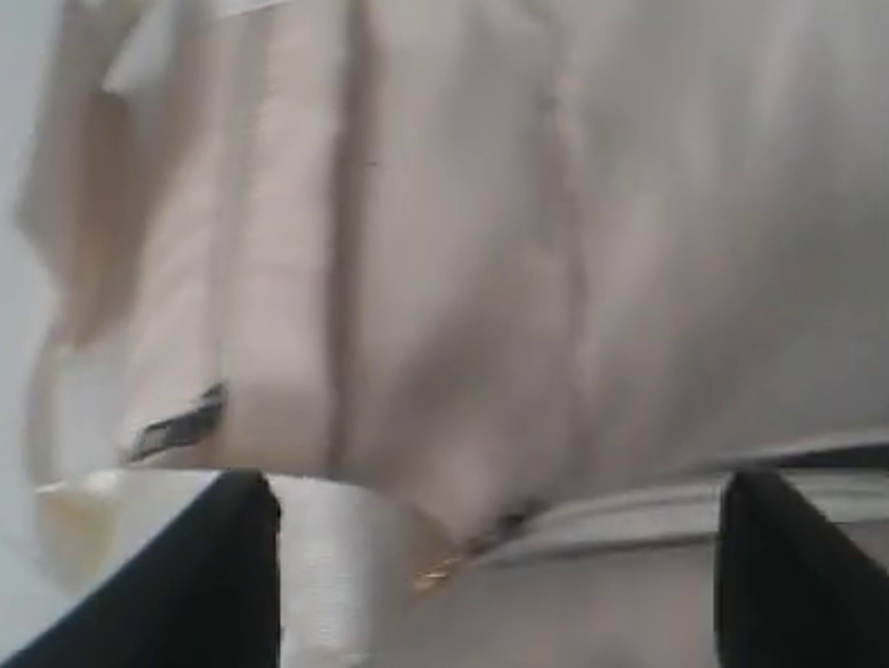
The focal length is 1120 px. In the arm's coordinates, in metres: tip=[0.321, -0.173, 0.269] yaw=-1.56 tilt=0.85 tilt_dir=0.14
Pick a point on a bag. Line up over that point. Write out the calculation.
Bag: at (639, 119)
Going straight down, the gripper lands at: (559, 666)
Error right in the picture ~ 0.023 m
Error up in the picture ~ 0.162 m
Picture right, in the arm's axes = (cos(yaw), sin(yaw)) = (cos(-1.56), sin(-1.56)) = (0.011, -1.000)
Picture up, in the arm's axes = (-sin(yaw), cos(yaw)) = (1.000, 0.011)
Move = error right * picture right + error up * picture up = 0.023 * (0.011, -1.000) + 0.162 * (1.000, 0.011) = (0.162, -0.021) m
New position = tip + move = (0.321, -0.173) + (0.162, -0.021) = (0.483, -0.194) m
Distance to move = sqrt(0.162**2 + (-0.021)**2) = 0.163 m
Already lined up (within 0.02 m)? 0.163 >= 0.02, so no
